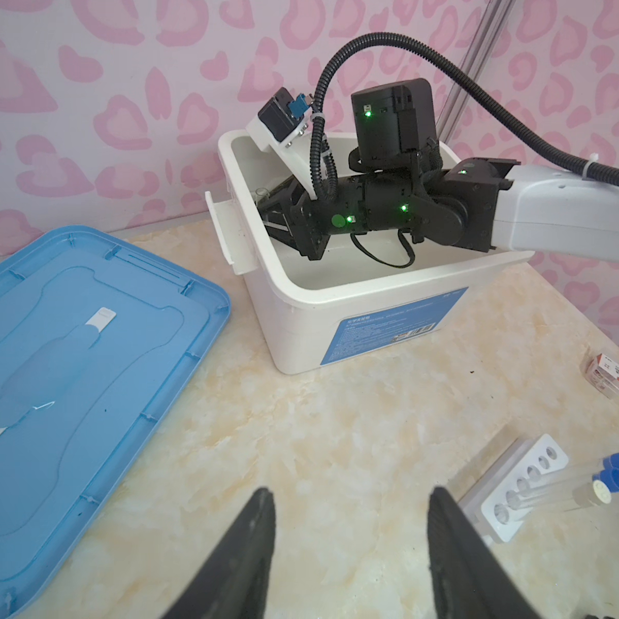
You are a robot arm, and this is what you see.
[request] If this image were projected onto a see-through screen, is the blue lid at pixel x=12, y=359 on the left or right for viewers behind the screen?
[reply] Right
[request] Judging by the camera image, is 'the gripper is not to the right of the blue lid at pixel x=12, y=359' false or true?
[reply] False
